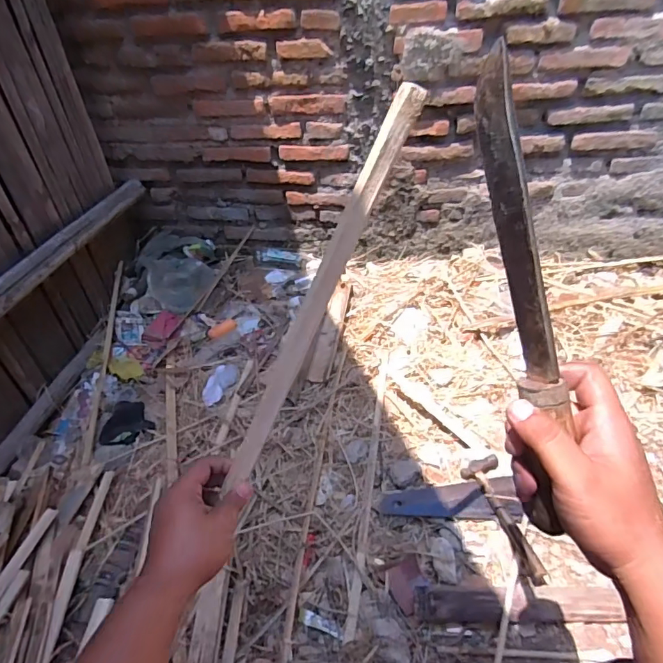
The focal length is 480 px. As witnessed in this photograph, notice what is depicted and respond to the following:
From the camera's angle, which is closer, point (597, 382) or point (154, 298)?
point (597, 382)

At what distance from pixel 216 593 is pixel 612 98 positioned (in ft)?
4.775

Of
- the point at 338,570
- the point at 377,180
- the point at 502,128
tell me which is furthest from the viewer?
the point at 338,570

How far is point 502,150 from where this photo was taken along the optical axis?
305 mm

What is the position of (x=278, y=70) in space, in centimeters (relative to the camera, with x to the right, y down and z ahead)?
(-13.9, -68.0, 124.3)

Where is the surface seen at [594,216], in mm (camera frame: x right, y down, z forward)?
(778, -340, 1412)

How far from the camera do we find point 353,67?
121.7cm

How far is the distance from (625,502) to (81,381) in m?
1.214

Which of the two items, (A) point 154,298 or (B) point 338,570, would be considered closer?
(B) point 338,570

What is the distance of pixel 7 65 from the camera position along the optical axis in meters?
1.024

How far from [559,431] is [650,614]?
0.111 meters

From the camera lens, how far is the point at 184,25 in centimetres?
121.2

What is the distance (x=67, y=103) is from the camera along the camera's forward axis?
1196 millimetres

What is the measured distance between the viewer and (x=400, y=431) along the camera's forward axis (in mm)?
1026

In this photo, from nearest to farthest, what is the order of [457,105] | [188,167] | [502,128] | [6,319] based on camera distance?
[502,128], [6,319], [457,105], [188,167]

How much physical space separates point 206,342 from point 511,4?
1.118 metres

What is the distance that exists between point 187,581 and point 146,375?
2.852 feet

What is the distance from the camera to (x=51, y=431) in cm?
109.9

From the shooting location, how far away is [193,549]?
1.367 ft

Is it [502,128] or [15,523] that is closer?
[502,128]

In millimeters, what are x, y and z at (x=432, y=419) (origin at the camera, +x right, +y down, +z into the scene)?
(220, 191, 1034)

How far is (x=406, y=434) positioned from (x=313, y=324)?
64.2 cm

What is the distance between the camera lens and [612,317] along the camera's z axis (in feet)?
3.951
